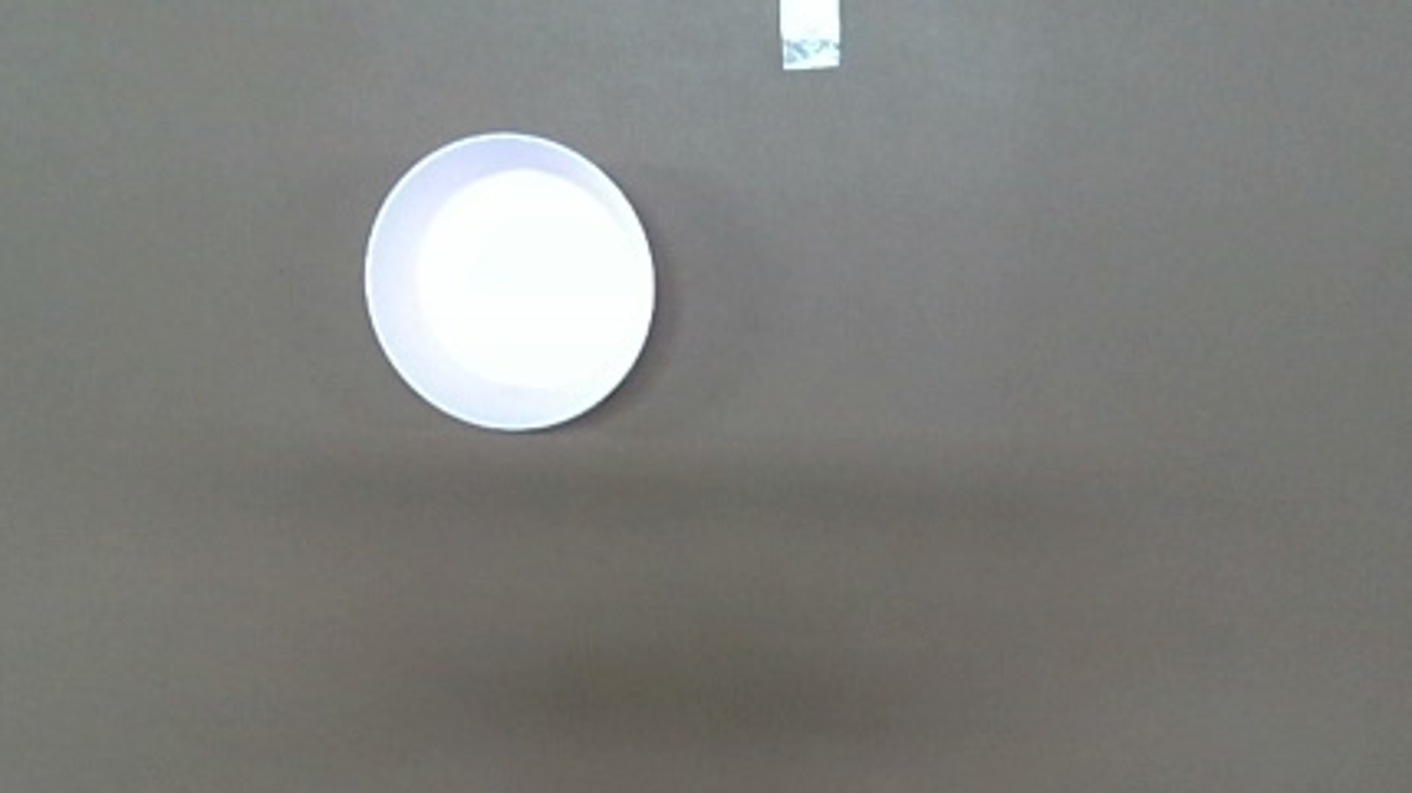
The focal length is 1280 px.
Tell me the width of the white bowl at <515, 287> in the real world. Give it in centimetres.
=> Around 12.5 centimetres
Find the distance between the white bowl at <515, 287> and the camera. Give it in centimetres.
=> Around 56.7 centimetres
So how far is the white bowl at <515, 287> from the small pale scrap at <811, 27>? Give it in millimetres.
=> Around 168 millimetres
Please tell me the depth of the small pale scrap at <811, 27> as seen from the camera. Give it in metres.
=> Around 0.532 metres
